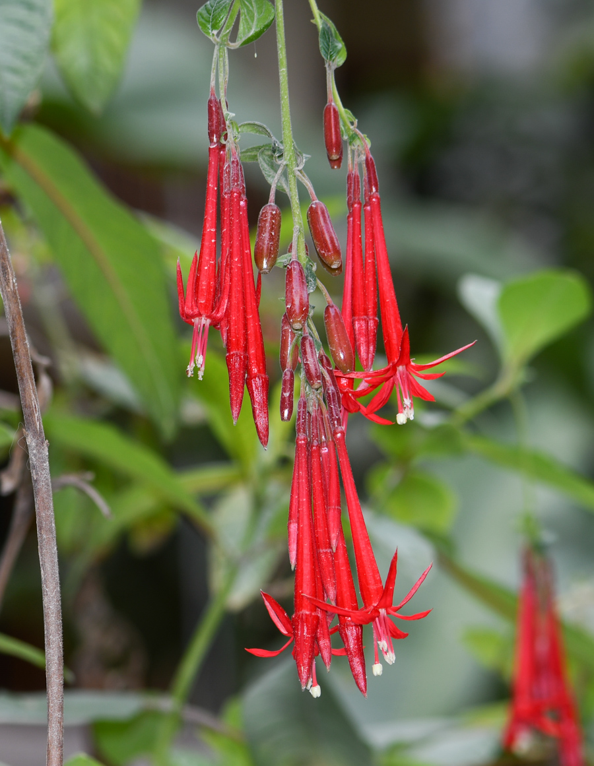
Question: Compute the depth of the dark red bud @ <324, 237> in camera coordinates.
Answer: Roughly 10.7in from the viewpoint.

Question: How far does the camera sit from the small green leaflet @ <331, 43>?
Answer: Roughly 10.5in from the viewpoint.

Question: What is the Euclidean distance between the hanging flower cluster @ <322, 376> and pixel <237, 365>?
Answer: Looks like 0.8in.

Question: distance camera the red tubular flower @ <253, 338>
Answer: It's 10.4in away.

